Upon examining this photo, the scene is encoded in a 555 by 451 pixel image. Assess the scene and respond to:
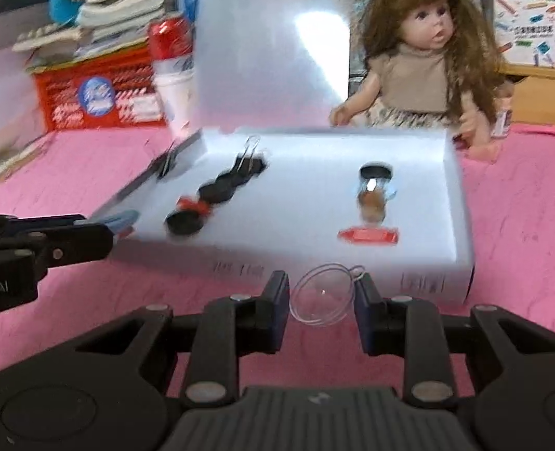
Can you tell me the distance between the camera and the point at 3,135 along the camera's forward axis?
1.834ft

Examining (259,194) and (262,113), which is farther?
(262,113)

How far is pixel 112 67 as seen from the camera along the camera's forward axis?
610 millimetres

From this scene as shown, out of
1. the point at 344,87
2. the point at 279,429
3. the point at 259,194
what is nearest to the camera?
the point at 279,429

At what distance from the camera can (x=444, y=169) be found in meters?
0.375

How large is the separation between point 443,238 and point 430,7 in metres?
0.264

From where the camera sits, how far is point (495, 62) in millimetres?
389

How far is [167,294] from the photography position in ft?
0.893

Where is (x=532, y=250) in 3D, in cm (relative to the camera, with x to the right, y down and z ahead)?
(19.7, 2.4, 25.6)

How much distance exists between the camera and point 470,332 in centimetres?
8.2

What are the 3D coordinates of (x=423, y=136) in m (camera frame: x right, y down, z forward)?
(0.157, -0.095, 0.390)

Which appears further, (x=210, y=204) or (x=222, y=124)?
(x=222, y=124)

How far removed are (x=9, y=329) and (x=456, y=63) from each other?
52.6 cm

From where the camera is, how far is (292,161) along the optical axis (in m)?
0.430

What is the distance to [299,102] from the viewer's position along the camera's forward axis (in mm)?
498

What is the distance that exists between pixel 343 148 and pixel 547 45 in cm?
33.1

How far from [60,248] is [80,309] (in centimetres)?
14.2

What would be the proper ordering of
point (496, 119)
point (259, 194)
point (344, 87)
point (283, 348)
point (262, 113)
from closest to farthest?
point (283, 348) → point (259, 194) → point (496, 119) → point (344, 87) → point (262, 113)

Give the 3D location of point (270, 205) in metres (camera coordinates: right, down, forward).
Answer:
(-0.007, -0.018, 0.359)

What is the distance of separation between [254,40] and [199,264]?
0.364 m

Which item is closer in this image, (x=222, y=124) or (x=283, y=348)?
(x=283, y=348)

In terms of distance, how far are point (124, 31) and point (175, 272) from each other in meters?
0.473

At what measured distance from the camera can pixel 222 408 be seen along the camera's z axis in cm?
5.6
